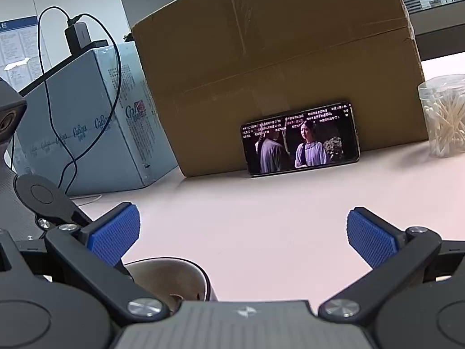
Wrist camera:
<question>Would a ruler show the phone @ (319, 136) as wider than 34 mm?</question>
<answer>yes</answer>
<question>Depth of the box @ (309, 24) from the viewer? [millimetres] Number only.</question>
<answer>396</answer>
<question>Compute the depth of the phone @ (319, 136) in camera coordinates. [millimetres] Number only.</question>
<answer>417</answer>
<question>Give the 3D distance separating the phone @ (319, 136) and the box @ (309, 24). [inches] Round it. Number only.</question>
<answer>5</answer>
